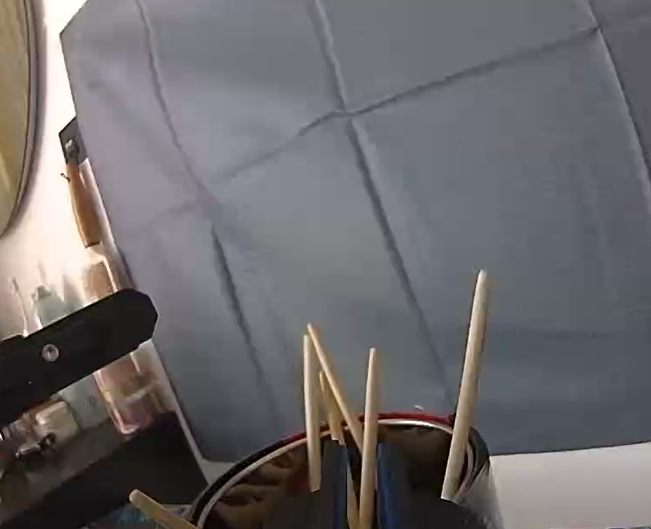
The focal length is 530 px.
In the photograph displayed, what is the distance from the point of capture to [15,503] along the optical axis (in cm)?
51.0

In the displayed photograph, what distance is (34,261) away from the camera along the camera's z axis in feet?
2.639

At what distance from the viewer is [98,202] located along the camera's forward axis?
2.184ft

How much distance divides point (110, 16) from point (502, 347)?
57.4 cm

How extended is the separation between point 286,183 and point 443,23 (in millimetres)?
200

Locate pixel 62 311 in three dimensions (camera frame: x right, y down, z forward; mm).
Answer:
(-407, 63, 752)

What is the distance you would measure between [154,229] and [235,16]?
0.872 feet

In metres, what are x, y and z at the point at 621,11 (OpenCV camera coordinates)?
(0.195, -0.177, 0.291)

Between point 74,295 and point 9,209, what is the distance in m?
0.223

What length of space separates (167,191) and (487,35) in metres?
0.377

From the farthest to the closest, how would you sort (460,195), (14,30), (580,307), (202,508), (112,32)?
1. (14,30)
2. (112,32)
3. (460,195)
4. (580,307)
5. (202,508)

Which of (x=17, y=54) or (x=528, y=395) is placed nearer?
(x=528, y=395)

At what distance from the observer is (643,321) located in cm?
33.1

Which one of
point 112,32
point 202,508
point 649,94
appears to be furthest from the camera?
point 112,32

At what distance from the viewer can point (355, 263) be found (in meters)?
0.458

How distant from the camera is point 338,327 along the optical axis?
0.487 metres

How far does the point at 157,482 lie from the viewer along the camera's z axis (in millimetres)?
631

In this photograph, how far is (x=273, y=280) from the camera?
51.7 centimetres

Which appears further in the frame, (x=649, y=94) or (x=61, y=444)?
(x=61, y=444)

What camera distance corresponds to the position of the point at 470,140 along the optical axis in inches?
14.78

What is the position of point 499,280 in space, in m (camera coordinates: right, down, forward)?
(0.131, 0.011, 0.389)

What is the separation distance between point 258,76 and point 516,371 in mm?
342

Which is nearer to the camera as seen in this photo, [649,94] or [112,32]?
[649,94]
